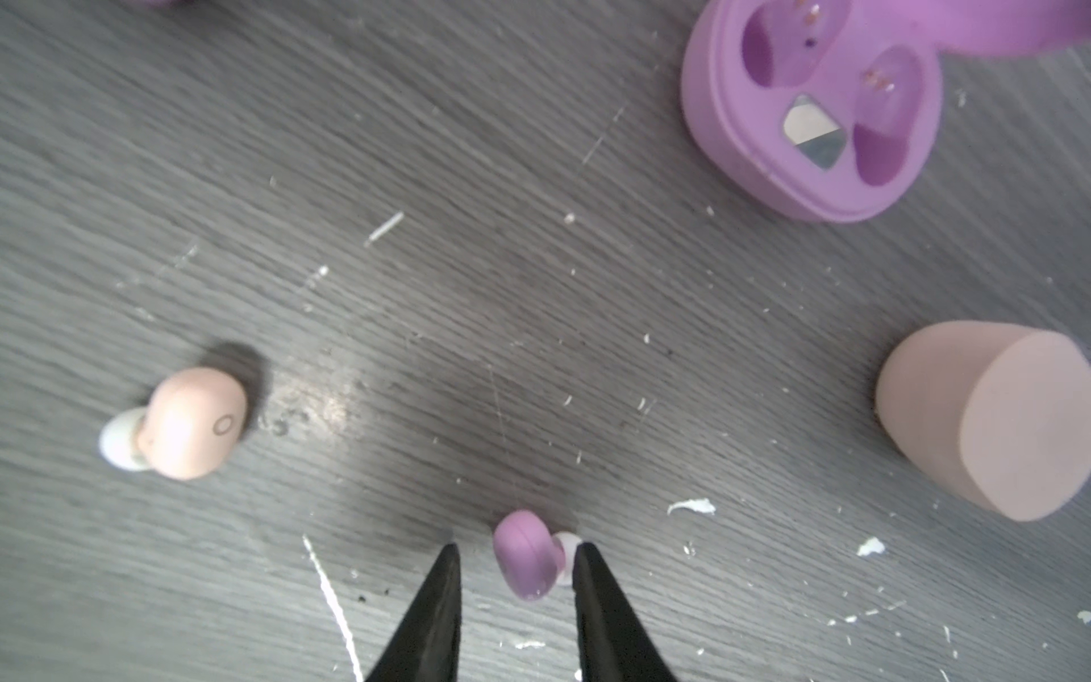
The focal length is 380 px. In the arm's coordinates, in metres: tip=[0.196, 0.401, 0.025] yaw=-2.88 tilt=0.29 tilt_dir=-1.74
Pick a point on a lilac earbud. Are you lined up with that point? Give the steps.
Lilac earbud: pixel (526, 557)
Where the gripper would land: (515, 555)
Offset right in the image ~ 0.003 m
Offset up in the image ~ -0.001 m
Image right, in the arm's axes = (cos(yaw), sin(yaw)) = (cos(-2.88), sin(-2.88)) = (-0.966, -0.259)
Image up, in the arm's axes = (-sin(yaw), cos(yaw)) = (0.259, -0.966)
Move = offset right * image right + offset up * image up = 0.003 * (-0.966, -0.259) + (-0.001) * (0.259, -0.966) = (-0.003, 0.000) m
New position = tip + move = (0.196, 0.401) + (-0.003, 0.000) = (0.193, 0.401) m
Length of the move = sqrt((-0.003)**2 + 0.000**2) = 0.003 m
Lined up (within 0.02 m)? 0.003 < 0.02, so yes
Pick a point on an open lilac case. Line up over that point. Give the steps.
Open lilac case: pixel (808, 112)
Where the gripper would land: (515, 555)
Offset right in the image ~ 0.060 m
Offset up in the image ~ 0.096 m
Image right, in the arm's axes = (cos(yaw), sin(yaw)) = (cos(-2.88), sin(-2.88)) = (-0.966, -0.259)
Image up, in the arm's axes = (-sin(yaw), cos(yaw)) = (0.259, -0.966)
Move = offset right * image right + offset up * image up = 0.060 * (-0.966, -0.259) + 0.096 * (0.259, -0.966) = (-0.033, -0.108) m
New position = tip + move = (0.196, 0.401) + (-0.033, -0.108) = (0.163, 0.293) m
Length of the move = sqrt((-0.033)**2 + (-0.108)**2) = 0.113 m
Lined up to begin with (within 0.02 m)? 0.113 >= 0.02, so no
